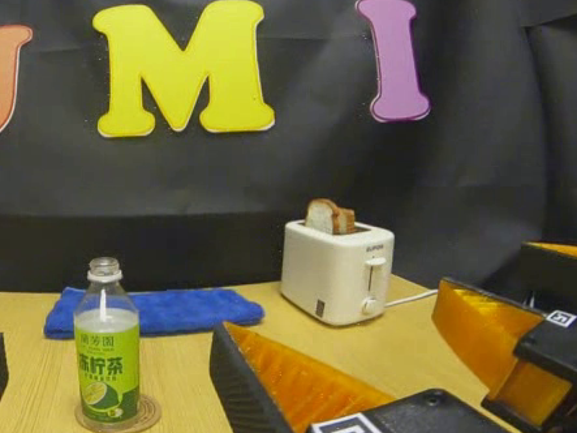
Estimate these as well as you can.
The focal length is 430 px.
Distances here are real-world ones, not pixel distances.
The distance from pixel (317, 68) to pixel (77, 258) is 25.2 in.
Pixel (301, 192) sits 32.7 in from the camera.
Seen from the camera, pixel (81, 140) lies at a depth of 26.5 in.
